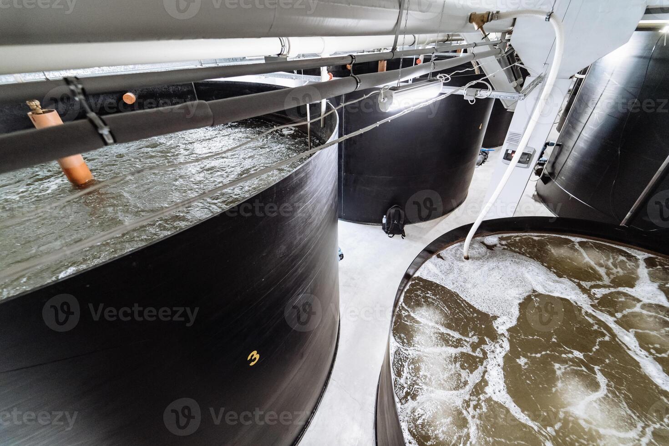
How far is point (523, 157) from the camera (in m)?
3.279
